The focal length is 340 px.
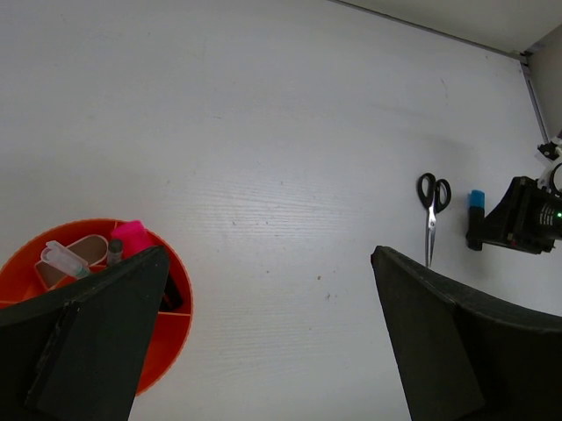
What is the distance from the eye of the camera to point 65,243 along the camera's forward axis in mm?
288

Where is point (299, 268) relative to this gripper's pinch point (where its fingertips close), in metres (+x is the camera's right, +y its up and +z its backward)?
(0.026, -0.052, -0.290)

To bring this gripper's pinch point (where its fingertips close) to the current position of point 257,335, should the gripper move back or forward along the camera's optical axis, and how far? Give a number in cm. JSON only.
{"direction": "forward", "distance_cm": 24.8}

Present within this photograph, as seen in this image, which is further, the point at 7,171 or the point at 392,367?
the point at 392,367

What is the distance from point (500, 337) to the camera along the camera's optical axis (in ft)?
0.211

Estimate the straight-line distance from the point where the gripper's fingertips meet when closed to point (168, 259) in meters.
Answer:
0.045

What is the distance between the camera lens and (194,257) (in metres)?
0.397

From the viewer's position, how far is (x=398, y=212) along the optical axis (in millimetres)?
524

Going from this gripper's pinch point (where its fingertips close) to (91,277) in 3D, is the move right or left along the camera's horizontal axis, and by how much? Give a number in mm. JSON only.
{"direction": "left", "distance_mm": 53}

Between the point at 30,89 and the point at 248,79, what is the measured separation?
266 millimetres

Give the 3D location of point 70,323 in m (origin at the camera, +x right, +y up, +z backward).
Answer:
(-0.051, -0.026, -0.082)

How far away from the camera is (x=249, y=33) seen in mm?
517

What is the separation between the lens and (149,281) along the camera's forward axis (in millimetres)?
130

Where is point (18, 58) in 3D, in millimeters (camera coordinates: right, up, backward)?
(-302, 179, -387)

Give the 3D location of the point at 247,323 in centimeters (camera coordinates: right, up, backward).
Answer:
(-4.2, -12.5, -39.7)

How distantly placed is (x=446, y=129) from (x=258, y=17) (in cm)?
37.8

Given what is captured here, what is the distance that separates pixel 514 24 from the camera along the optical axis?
714 mm

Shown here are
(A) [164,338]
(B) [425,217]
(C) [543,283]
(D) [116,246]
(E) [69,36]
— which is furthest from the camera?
(C) [543,283]

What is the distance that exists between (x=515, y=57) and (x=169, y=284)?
89.7cm

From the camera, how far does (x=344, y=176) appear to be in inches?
19.91

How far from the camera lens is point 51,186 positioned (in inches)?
14.28

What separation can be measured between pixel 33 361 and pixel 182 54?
475 millimetres

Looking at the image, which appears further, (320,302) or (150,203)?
(320,302)

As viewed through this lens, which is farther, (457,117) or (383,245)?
(457,117)

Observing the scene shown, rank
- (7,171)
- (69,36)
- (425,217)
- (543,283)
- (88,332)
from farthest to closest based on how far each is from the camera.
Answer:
(543,283)
(425,217)
(69,36)
(7,171)
(88,332)

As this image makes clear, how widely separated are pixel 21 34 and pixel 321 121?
389mm

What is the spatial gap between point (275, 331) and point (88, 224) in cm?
23.5
